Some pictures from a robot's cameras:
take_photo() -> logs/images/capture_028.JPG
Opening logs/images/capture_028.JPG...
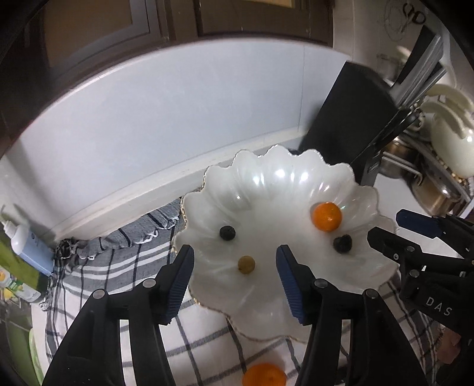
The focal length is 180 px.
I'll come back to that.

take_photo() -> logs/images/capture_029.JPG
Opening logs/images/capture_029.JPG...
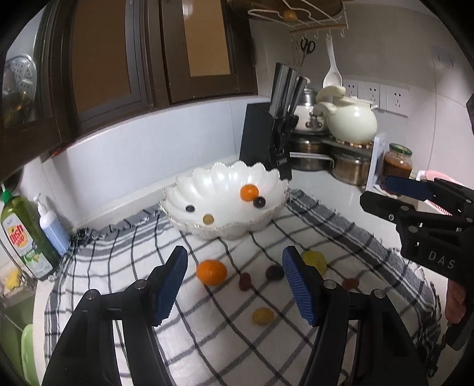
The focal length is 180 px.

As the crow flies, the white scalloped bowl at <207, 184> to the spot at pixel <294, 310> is 385 millimeters.
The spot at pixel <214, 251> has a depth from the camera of 331 millimeters.
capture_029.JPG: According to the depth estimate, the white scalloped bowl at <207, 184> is 500 millimeters from the camera.
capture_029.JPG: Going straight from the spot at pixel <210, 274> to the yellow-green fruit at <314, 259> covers 155 millimeters.
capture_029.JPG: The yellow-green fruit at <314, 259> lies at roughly 239 millimeters from the camera.
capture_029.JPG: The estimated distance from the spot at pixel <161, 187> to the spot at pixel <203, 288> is 331 millimeters.
